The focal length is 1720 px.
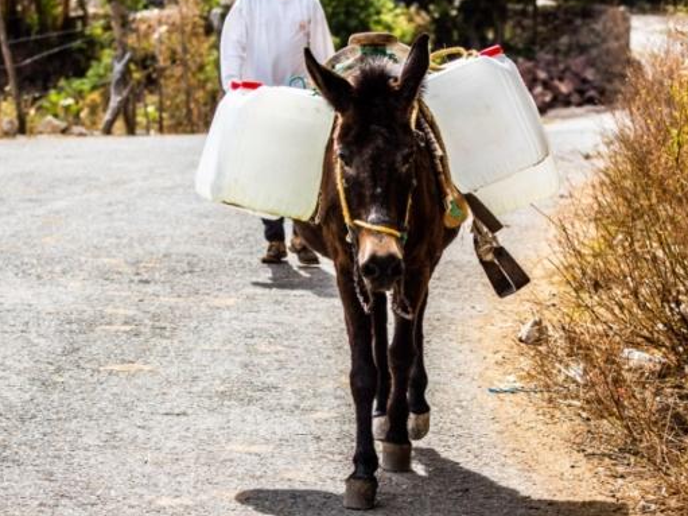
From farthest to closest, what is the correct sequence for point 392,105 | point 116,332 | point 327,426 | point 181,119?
point 181,119
point 116,332
point 327,426
point 392,105

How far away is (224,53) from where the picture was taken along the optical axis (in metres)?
11.2

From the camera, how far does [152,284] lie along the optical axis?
37.1ft

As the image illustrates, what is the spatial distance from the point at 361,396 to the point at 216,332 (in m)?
2.90

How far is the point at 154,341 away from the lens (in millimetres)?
9828

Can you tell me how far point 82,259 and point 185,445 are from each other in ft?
13.9

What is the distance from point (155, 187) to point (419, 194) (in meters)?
8.82

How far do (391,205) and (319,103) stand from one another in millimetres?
1018

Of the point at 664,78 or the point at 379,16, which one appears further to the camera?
the point at 379,16

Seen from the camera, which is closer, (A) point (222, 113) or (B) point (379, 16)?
(A) point (222, 113)

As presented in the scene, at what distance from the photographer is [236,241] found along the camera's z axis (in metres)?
12.9

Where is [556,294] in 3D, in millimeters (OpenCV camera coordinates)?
(1240, 212, 10007)

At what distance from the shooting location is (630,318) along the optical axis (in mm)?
8511

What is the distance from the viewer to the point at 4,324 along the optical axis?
1003cm

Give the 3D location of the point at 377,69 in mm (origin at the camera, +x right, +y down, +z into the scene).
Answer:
(135, -756, 6915)

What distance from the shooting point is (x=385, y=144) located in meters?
6.82

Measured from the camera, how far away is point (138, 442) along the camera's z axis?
795 cm

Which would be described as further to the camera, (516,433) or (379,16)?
(379,16)

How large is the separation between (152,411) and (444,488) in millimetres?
1677

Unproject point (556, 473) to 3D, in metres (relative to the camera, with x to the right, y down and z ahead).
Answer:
(0.97, 0.99, 7.85)

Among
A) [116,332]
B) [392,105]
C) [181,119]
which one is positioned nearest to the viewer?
[392,105]

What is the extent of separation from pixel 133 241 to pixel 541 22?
20.3 m

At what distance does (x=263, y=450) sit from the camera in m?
7.94
